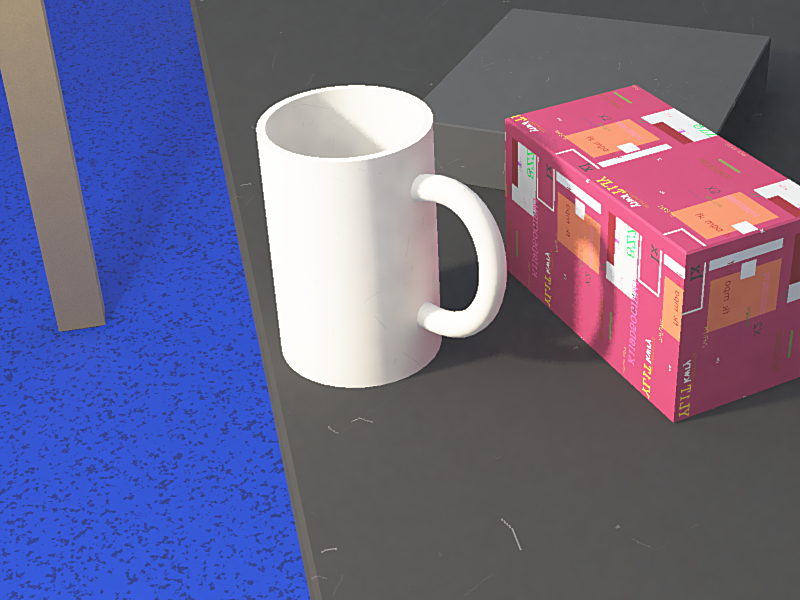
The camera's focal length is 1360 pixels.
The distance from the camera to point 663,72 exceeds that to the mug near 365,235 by one hundred ninety-eight millimetres.
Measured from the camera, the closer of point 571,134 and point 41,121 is point 571,134.
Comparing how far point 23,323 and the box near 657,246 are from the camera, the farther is point 23,323.
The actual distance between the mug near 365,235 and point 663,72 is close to two hundred sixty-three millimetres.
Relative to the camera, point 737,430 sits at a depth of five hundred millimetres.
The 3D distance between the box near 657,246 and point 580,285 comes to sixty-five millimetres.
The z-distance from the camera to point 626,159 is five hundred twenty-six millimetres.
